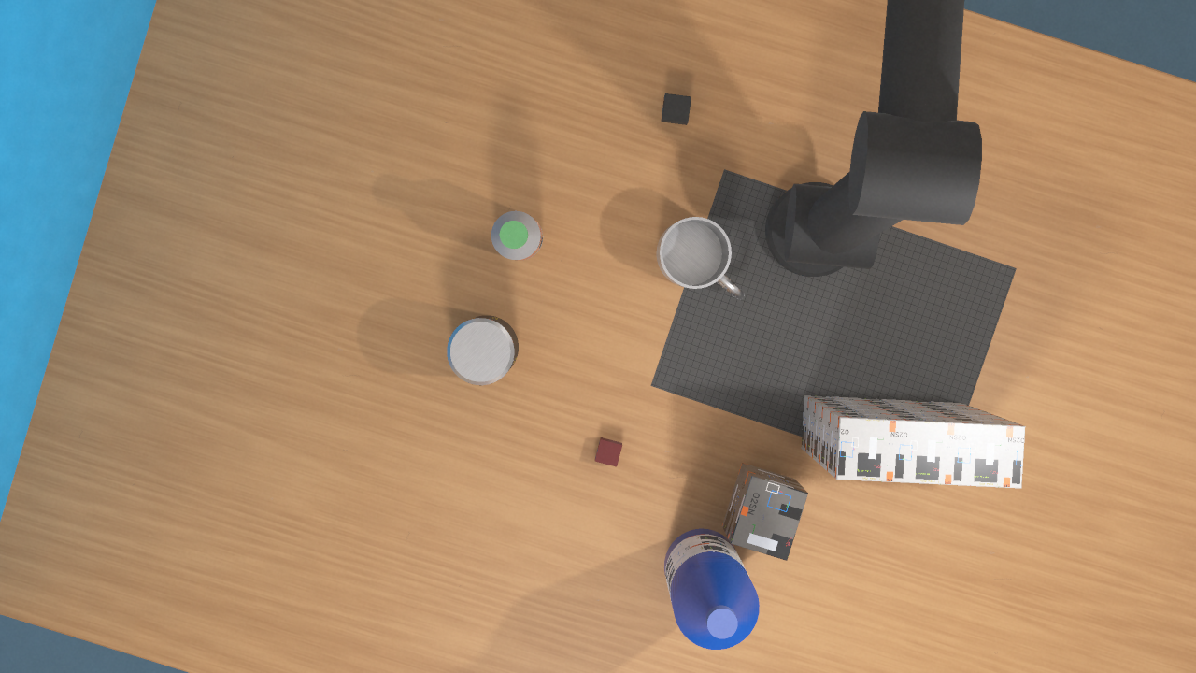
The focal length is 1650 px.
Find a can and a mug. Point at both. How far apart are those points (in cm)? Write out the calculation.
Can: at (482, 350), depth ≈ 179.7 cm
Mug: at (696, 255), depth ≈ 189.9 cm
Offset in the image plane ≈ 26.3 cm
Depth offset = 189.9 − 179.7 = 10.2 cm
Straight-line distance = √(offset in the image plane² + depth offset²) = √(26.3² + 10.2²) = 28.2 cm
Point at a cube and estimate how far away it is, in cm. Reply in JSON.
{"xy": [608, 451], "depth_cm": 188.7}
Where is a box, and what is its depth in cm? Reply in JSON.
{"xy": [912, 442], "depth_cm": 163.0}
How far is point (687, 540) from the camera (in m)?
1.862
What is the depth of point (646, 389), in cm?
191.0
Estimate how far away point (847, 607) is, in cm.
192.1
